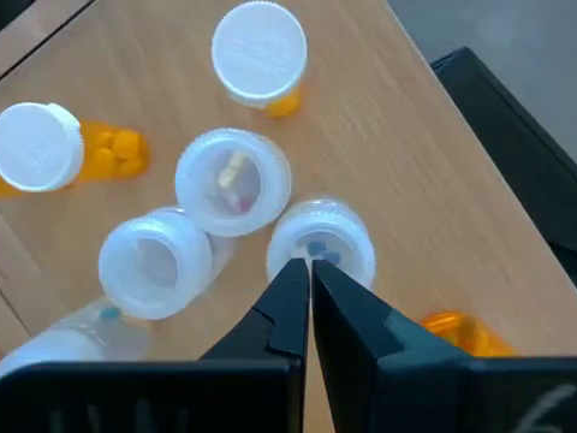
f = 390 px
> I'm trying to tell which is farther from the camera, point (321, 225) or point (102, 215).
Point (102, 215) sits farther back.
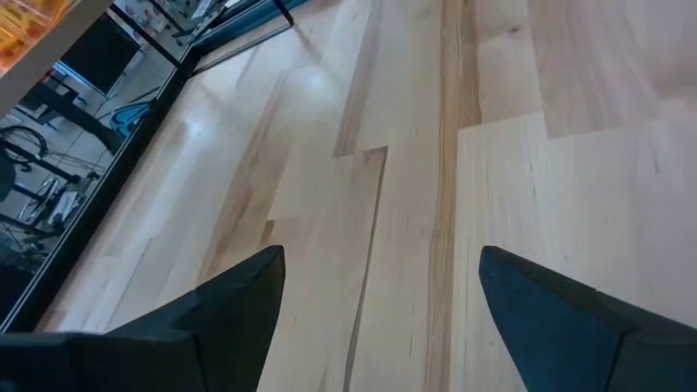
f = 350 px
> I'm trying to tell which is farther from the camera, point (567, 270) or point (355, 60).
Point (355, 60) sits farther back.
